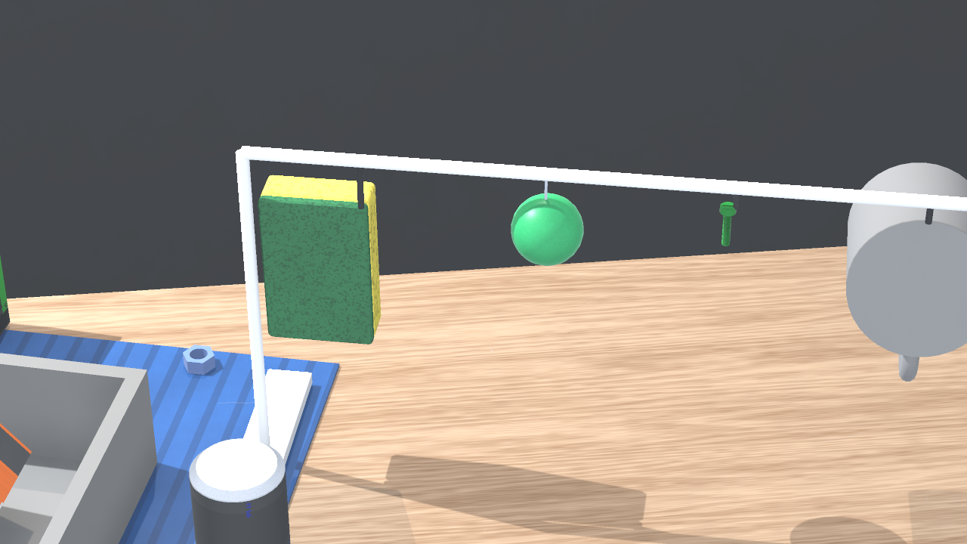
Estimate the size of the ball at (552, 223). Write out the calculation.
Actual size: about 4.2 cm
Endpoints: (521, 255), (572, 204)
Size in pixels = sqrt((572 - 521)^2 + (255 - 204)^2) = 72 px
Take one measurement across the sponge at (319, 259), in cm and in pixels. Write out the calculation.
Actual size: about 7.0 cm
Endpoints: (263, 262), (378, 257)
Size in pixels = sqrt((378 - 263)^2 + (262 - 257)^2) = 115 px
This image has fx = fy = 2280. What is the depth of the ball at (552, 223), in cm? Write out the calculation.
Distance = focal length * actual size / size in pixels = 2280 * 4.2 / 72 = 133.0 cm
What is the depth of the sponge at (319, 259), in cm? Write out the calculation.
Distance = focal length * actual size / size in pixels = 2280 * 7.0 / 115 = 138.8 cm
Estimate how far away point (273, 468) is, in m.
1.252
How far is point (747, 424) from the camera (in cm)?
150.1
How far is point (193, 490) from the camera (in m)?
1.249
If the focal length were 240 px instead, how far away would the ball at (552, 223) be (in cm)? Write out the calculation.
Distance = focal length * actual size / size in pixels = 240 * 4.2 / 72 = 14.0 cm
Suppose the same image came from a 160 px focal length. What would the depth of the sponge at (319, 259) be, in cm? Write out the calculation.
Distance = focal length * actual size / size in pixels = 160 * 7.0 / 115 = 9.7 cm
